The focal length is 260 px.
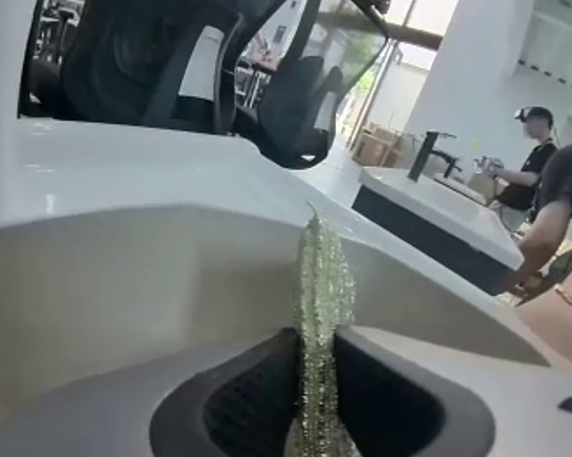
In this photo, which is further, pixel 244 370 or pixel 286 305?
pixel 286 305

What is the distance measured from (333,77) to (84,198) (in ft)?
3.29

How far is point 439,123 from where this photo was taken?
3.35 meters

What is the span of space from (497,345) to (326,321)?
0.346 feet

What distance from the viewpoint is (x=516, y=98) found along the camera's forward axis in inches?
103.24

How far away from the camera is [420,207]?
1.680 feet

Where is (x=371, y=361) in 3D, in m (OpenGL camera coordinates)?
(0.026, -0.043, -0.077)

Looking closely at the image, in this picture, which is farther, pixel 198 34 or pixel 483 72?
pixel 483 72

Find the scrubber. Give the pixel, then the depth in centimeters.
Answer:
[324, 340], 9.8 centimeters

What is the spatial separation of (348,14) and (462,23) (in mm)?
3972

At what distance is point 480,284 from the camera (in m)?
0.47

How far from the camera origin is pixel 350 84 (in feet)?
3.28

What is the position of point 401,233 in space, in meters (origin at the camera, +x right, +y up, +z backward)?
(0.262, -0.015, -0.565)

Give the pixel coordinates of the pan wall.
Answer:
(55,288)

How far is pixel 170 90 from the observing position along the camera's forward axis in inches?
18.17

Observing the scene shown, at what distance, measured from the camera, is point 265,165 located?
27.8 cm

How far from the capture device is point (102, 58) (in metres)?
0.38

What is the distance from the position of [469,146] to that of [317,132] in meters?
3.41
